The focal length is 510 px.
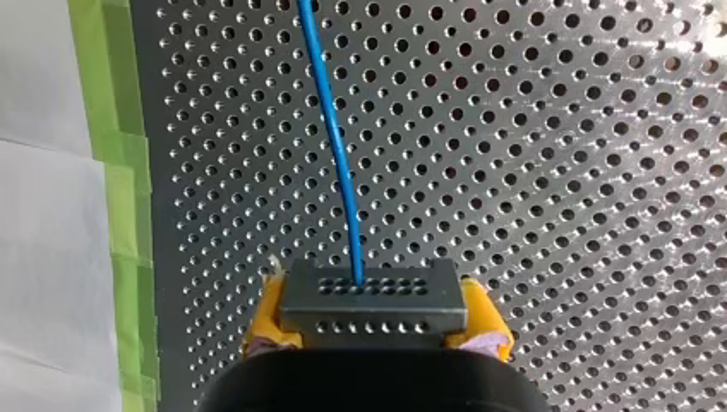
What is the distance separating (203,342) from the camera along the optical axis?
46.6cm

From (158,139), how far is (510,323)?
30.2 cm

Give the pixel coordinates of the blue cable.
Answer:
(335,146)

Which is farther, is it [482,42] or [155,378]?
[155,378]

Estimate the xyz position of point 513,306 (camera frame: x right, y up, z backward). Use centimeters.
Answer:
(10.9, -6.4, -38.3)

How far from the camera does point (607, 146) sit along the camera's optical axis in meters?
0.328

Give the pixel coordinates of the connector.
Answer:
(372, 297)

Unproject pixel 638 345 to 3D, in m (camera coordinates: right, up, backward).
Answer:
(0.196, -0.090, -0.372)

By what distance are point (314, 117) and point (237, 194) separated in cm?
9.2

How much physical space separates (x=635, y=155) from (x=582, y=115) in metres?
0.042

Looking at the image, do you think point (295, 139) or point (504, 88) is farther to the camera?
point (295, 139)

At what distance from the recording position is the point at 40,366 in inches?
21.13

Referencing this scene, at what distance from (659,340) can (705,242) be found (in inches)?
3.08

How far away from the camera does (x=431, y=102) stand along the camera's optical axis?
0.342m

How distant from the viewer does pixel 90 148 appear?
1.360 ft

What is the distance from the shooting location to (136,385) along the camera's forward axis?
1.649ft

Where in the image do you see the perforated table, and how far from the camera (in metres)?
(556,172), 0.341 metres

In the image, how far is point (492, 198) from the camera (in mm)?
356

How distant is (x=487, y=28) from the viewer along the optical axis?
31.8 cm
